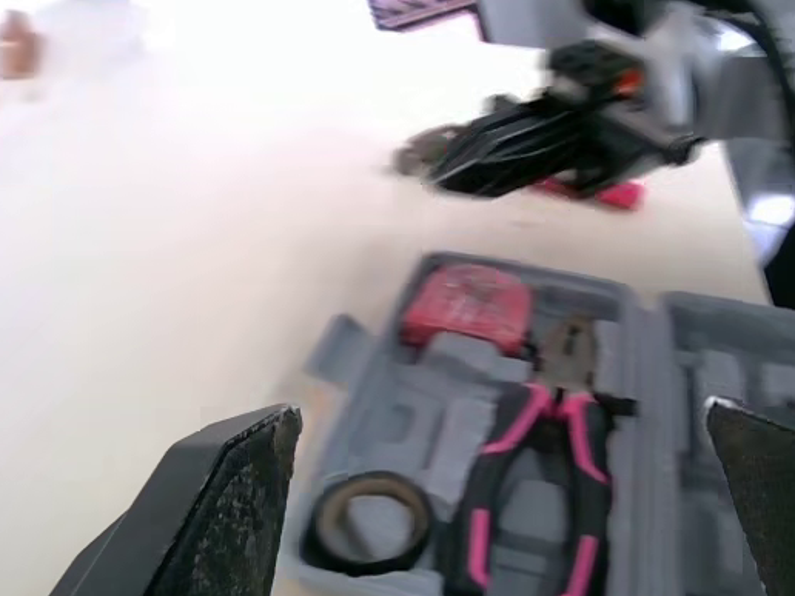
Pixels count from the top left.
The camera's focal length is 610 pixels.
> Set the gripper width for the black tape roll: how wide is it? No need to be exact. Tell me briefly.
About 44mm across.
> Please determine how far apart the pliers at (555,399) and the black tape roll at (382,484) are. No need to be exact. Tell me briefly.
About 84mm apart.
